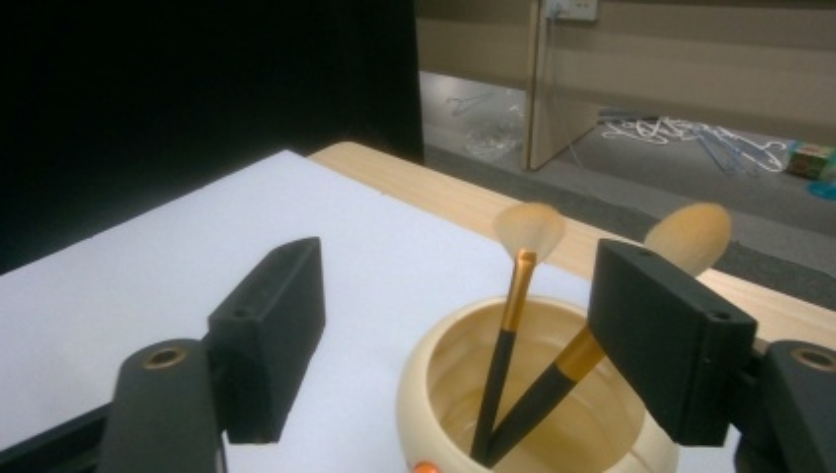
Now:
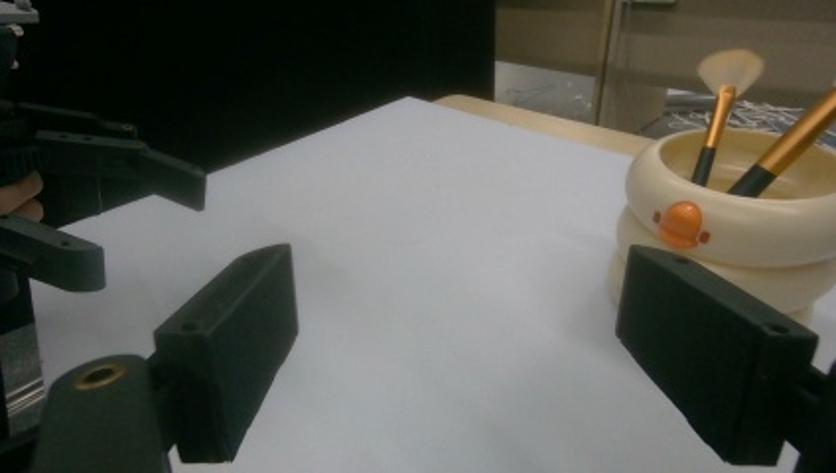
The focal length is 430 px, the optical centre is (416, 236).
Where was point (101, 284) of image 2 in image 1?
out of view
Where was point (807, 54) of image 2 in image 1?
[719, 75]
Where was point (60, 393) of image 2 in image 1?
on the gripper
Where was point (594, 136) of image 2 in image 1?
[475, 204]
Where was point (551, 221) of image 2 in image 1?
[386, 349]
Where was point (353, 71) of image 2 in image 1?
[254, 101]
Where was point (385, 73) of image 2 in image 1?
[293, 101]
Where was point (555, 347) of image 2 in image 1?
out of view
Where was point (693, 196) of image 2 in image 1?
[438, 457]
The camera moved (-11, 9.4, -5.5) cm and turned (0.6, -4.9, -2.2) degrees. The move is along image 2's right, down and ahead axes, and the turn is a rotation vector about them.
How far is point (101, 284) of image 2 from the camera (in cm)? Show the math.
In image 1: out of view, so can't triangulate
Estimated depth ≈ 18.1 cm
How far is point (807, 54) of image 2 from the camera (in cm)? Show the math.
In image 1: (719, 75)
Lens distortion: small
With the camera's turn undone = (719, 75) rotated by (-0.6, 4.9, 2.2) degrees = (783, 82)
Parallax in y = 82 − 54 = 28 px
Pixels from centre = 82 − 236 = -154 px
Depth = (focal length × move down − pixels from centre × move ahead) / parallax = (430 × 9.4 − (-154) × (-5.5)) / 28 = (4042 − 847) / 28 = 3195 / 28 = 114.1 cm
